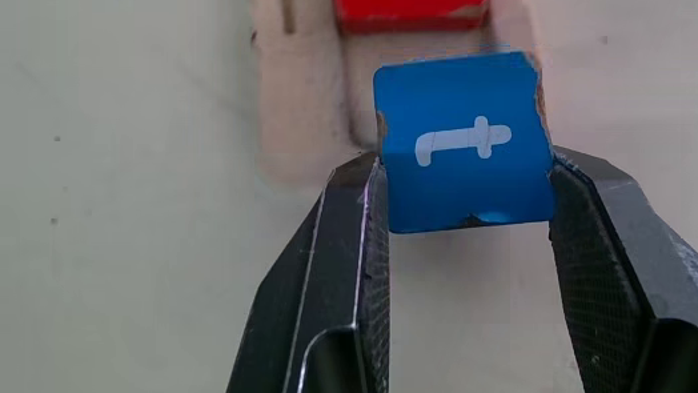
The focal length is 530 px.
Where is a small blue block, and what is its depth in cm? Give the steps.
Position in the image: (465, 139)
Opposite edges: (381, 151), (547, 134)
Apparent span = sqrt((547 - 381)^2 + (151 - 134)^2) = 167 px
True span ≈ 3.0 cm
Depth = focal length * true span / apparent span = 530 * 3.0 / 167 = 9.5 cm
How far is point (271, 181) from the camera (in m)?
0.114
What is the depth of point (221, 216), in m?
0.112
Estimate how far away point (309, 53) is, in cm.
11.6
